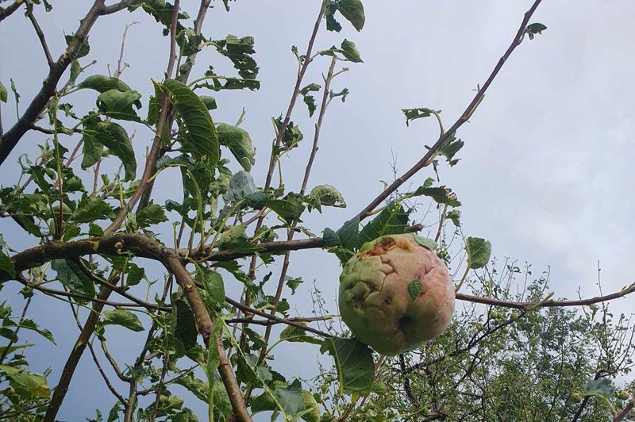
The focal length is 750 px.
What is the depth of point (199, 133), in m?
0.557
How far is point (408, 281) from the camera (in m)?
0.466
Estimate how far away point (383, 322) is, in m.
0.468
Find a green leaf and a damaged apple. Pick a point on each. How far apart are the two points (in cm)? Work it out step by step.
Green leaf: at (194, 122), depth ≈ 55.0 cm
Damaged apple: at (396, 294), depth ≈ 46.4 cm
Offset across the image ≈ 18.1 cm
Depth offset = 55.0 - 46.4 = 8.6 cm
Straight-line distance = √(offset across the image² + depth offset²) = √(18.1² + 8.6²) = 20.0 cm
